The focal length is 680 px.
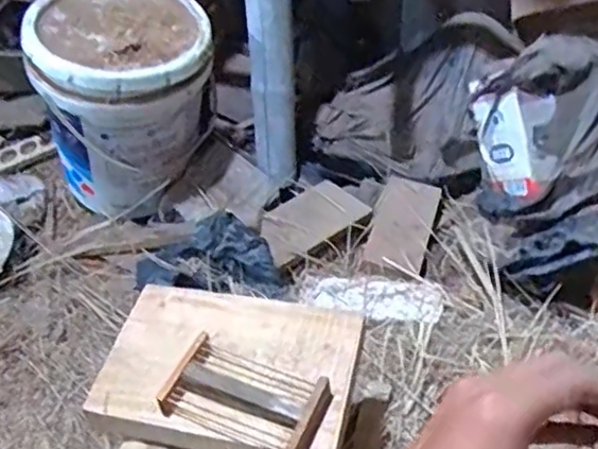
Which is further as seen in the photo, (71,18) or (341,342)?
(71,18)

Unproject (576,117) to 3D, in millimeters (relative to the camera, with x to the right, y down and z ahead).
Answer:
(465, -180, 1176)

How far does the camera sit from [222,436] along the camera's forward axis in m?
0.741

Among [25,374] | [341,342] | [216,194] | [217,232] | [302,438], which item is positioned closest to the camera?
[302,438]

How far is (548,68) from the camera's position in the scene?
114.6 centimetres

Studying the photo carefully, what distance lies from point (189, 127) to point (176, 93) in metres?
0.076

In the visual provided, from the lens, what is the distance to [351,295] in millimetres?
1090

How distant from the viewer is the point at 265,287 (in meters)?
1.101

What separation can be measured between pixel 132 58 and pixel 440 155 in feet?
1.877

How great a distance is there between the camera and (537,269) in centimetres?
99.3

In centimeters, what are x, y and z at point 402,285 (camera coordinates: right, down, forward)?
(16.1, 9.5, 108.2)

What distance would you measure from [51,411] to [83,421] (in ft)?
0.167

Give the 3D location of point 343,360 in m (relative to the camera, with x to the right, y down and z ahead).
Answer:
(0.048, 0.152, 0.765)

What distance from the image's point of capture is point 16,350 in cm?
99.1

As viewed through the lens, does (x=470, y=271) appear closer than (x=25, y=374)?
No

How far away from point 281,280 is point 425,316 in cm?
23.4

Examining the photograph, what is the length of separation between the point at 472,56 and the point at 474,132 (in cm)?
15.1

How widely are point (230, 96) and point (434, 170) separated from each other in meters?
0.521

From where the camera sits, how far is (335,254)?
3.744ft

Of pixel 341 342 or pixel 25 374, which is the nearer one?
pixel 341 342

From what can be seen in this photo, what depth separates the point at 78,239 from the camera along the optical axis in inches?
45.92

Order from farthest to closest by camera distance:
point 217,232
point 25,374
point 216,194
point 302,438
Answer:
point 216,194 → point 217,232 → point 25,374 → point 302,438

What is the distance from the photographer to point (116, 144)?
1113mm
